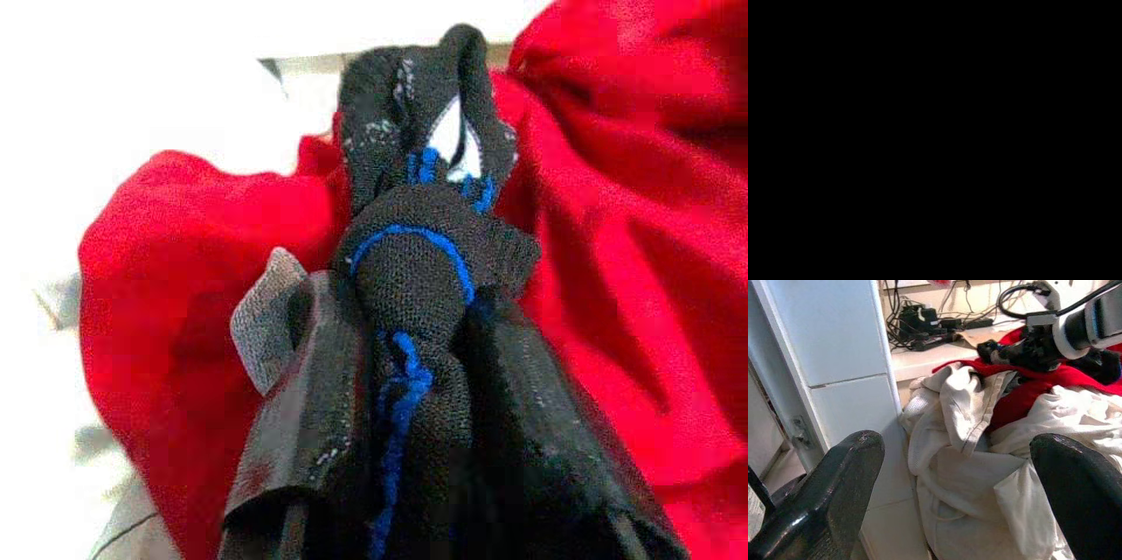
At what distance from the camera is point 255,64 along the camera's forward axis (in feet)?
1.16

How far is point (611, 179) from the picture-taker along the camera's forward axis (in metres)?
0.13

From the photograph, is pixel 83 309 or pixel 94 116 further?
pixel 94 116

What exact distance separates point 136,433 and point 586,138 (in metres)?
0.14

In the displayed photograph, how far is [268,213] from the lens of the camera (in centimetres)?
13.7

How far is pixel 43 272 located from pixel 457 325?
0.693ft

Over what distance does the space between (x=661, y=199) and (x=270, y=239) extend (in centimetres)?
10.1

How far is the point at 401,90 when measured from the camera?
0.10 m

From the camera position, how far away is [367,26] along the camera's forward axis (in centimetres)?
32.5

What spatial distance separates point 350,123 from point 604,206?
0.07 meters

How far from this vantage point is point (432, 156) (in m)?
0.10

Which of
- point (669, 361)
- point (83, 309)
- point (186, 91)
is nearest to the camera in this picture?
point (669, 361)

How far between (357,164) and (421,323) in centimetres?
4.5

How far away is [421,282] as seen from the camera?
0.08 metres

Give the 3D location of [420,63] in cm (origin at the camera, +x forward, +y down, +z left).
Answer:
(10.5, -4.7, -1.1)

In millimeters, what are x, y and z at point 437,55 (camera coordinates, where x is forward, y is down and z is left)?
(108, -50, -15)

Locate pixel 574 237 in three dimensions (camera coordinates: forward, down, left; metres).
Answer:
(0.118, -0.009, -0.050)

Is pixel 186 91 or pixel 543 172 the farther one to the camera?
pixel 186 91

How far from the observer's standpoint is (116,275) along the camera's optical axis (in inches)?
5.37

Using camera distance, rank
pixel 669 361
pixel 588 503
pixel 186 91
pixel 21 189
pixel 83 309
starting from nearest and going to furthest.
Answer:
1. pixel 588 503
2. pixel 669 361
3. pixel 83 309
4. pixel 21 189
5. pixel 186 91

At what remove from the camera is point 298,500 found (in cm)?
5.4

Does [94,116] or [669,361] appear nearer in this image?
[669,361]
